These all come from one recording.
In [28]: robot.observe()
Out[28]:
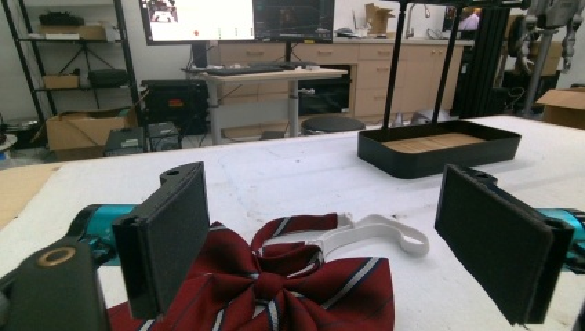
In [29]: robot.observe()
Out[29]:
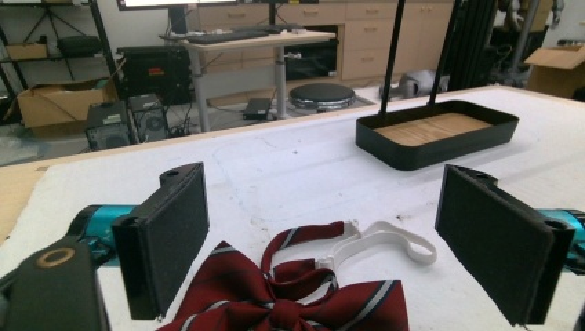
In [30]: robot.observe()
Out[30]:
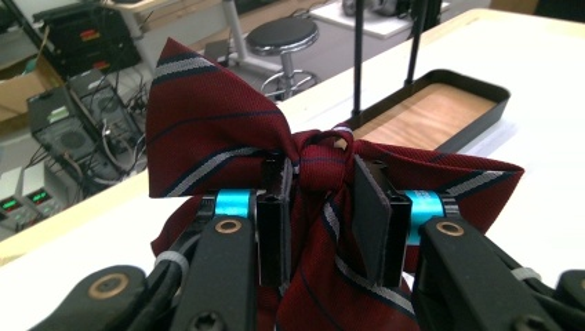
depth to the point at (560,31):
0.48 m
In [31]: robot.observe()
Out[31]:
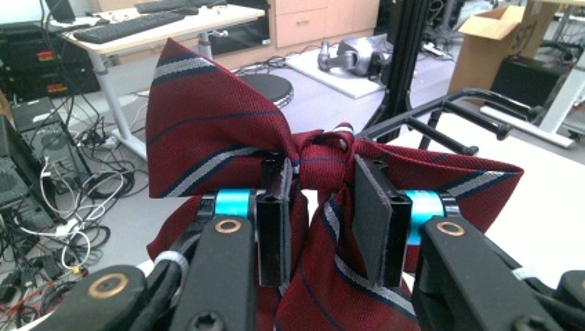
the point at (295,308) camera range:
0.09 m
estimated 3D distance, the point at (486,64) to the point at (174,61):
2.23 m
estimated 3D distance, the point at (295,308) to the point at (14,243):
1.44 m
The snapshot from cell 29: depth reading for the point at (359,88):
2.98 m
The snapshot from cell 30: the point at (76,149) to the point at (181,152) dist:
1.40 m
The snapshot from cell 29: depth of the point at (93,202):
0.28 m
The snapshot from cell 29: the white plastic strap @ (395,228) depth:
0.23 m
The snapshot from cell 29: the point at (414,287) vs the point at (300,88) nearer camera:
The point at (414,287)
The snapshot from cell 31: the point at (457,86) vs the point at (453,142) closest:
The point at (453,142)
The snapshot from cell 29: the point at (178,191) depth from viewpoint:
0.08 m
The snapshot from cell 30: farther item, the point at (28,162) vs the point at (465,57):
The point at (28,162)
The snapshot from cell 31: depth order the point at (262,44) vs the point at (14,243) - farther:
The point at (262,44)
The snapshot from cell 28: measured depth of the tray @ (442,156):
0.33 m
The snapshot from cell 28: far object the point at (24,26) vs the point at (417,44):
The point at (417,44)
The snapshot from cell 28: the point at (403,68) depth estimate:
3.00 m
